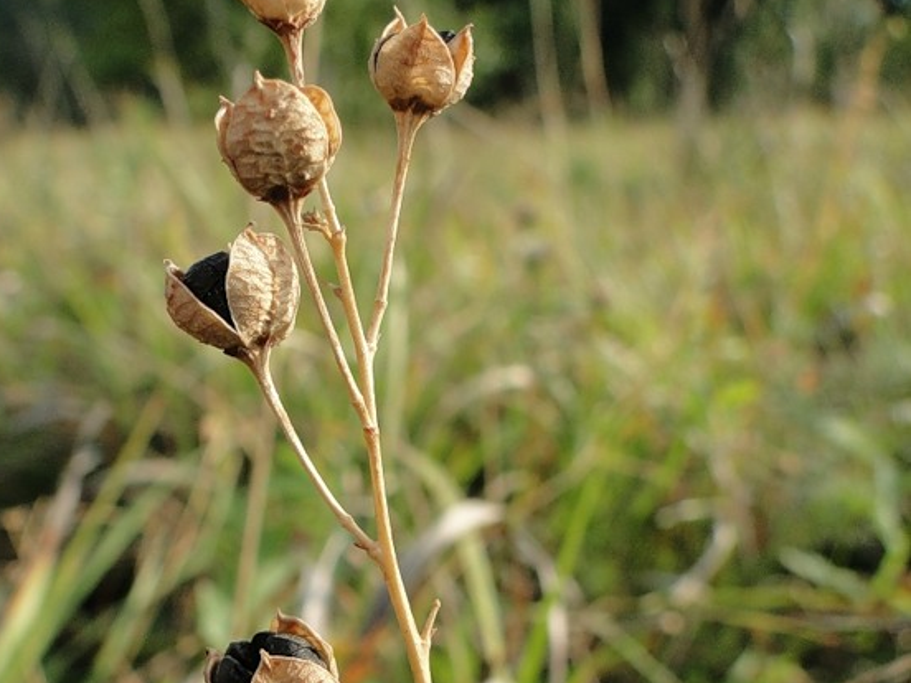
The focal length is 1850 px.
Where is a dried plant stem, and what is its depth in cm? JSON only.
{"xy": [393, 218], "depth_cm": 10.7}
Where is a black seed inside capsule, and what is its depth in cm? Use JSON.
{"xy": [248, 664], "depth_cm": 10.7}
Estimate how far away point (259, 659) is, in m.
0.105
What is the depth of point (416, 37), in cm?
10.8
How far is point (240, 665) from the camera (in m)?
0.107
